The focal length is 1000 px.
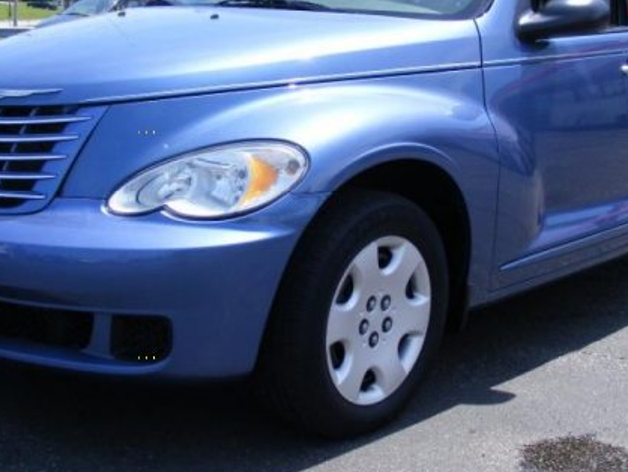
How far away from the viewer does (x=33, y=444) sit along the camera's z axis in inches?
119

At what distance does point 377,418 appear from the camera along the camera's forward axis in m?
3.16

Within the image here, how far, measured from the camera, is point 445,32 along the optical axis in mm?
3367

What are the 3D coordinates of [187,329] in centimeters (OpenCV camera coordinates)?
(-34, 25, 267)

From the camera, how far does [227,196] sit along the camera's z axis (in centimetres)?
270

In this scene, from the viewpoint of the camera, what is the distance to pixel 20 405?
3294 millimetres

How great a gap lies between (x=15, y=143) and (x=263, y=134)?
0.71 metres

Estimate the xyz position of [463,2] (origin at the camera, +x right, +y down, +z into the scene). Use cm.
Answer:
(54, -84, 356)

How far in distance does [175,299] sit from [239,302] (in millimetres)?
179

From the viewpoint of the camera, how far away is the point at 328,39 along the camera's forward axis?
10.3 ft

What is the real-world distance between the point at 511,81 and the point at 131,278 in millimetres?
1623

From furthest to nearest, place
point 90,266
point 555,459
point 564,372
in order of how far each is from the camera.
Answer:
point 564,372
point 555,459
point 90,266

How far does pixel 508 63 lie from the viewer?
3.51m

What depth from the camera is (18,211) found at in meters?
2.77

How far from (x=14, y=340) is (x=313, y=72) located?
1166 millimetres

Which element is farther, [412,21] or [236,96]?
[412,21]

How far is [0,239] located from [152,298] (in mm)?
458

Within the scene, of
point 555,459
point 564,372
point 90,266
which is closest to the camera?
point 90,266

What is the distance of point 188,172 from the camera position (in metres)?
2.71

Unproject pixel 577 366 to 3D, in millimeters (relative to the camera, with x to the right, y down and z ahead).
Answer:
(1028, 506, 3921)

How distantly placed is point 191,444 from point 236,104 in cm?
105
